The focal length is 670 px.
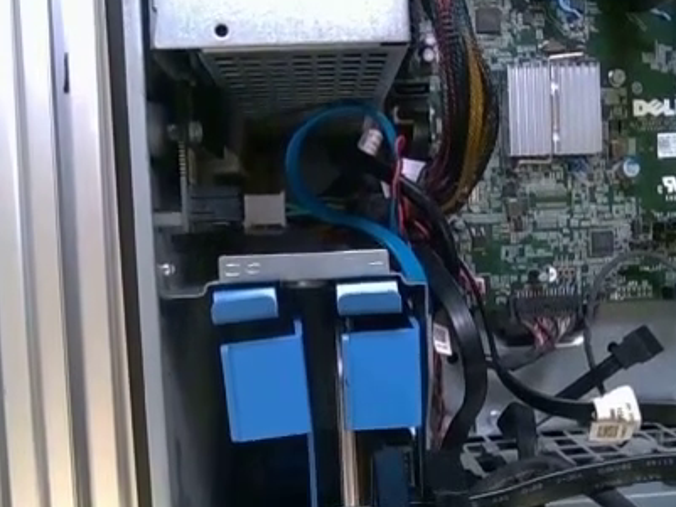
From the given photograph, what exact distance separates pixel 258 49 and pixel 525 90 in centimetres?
17.6

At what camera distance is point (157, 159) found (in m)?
0.171

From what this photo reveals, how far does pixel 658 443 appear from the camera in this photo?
0.944ft

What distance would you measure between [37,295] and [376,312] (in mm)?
214

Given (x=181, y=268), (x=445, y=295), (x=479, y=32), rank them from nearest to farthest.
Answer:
(x=181, y=268) → (x=445, y=295) → (x=479, y=32)

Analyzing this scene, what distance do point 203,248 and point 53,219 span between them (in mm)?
159

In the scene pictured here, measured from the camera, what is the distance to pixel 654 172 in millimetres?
313

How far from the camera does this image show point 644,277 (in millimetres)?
314

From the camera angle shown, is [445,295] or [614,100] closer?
[445,295]

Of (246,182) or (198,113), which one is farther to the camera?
(246,182)

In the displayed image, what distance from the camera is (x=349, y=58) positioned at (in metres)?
0.174

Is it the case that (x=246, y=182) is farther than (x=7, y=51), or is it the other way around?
(x=7, y=51)

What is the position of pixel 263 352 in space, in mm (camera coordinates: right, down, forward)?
(-19, 26, 172)

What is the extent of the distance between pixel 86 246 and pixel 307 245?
0.472 feet

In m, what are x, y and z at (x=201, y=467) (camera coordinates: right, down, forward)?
(-0.044, 0.069, 0.214)

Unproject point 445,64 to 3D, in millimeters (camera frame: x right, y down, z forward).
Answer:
(38, -66, 234)

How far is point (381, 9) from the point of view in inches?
6.43

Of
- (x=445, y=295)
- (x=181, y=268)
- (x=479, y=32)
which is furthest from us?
(x=479, y=32)

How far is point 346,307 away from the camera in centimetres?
17.0

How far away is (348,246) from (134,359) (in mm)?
91

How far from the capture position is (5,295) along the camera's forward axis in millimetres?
322

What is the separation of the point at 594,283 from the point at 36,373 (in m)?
0.271

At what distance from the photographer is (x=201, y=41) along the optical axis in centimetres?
16.2
